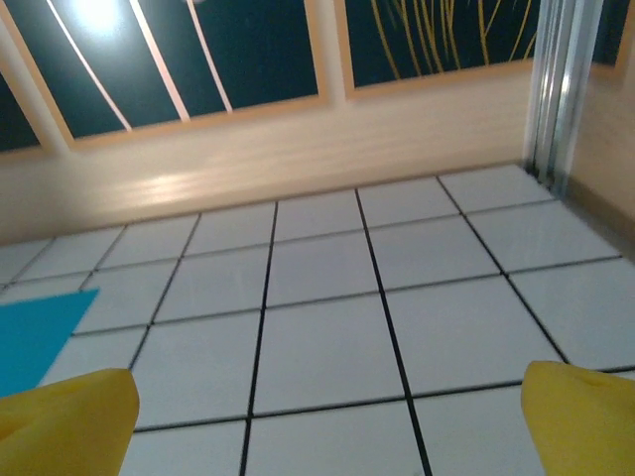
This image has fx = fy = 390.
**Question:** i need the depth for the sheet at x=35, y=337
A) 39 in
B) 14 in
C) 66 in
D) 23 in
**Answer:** B

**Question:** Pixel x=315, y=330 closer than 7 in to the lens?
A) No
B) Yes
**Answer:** A

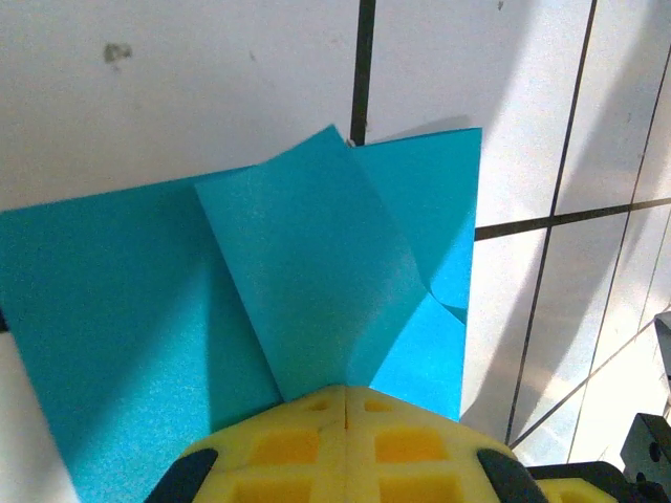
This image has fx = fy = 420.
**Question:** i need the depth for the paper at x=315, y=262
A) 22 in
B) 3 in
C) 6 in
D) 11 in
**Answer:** B

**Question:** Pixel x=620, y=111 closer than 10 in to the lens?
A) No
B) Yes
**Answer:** B

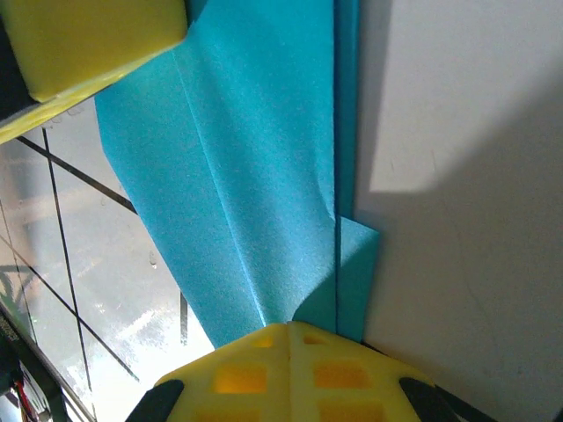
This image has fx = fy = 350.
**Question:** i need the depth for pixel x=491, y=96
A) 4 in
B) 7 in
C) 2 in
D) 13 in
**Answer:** C

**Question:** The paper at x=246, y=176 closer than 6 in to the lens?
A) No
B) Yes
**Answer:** B

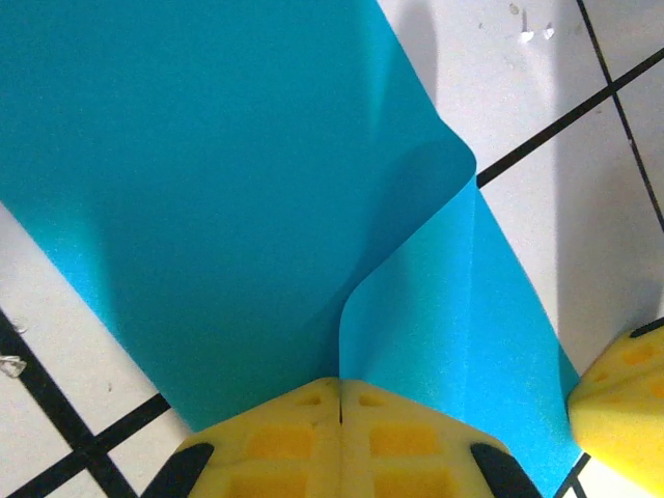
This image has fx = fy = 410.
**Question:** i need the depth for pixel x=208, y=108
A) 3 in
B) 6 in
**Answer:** A

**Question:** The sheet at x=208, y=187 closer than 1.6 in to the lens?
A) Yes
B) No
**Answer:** B

